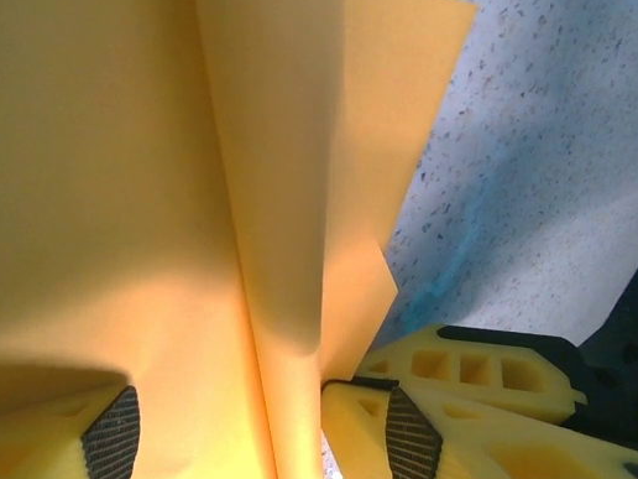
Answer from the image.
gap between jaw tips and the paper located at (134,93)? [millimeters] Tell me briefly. Estimated at 62 mm.
